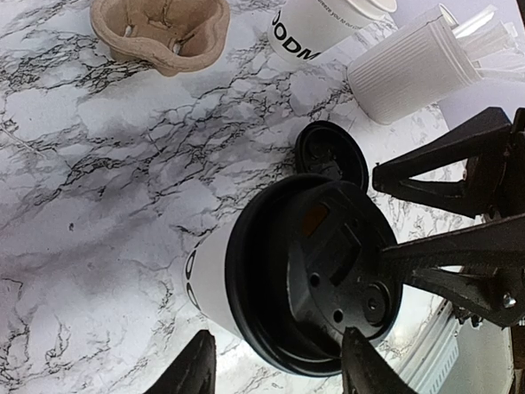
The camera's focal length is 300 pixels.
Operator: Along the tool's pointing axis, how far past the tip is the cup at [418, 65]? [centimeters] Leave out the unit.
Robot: 26.3
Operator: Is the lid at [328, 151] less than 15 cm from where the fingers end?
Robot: no
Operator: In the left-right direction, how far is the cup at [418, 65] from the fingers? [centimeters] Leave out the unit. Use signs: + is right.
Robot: +16.0
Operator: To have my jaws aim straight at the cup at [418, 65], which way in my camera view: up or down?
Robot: up
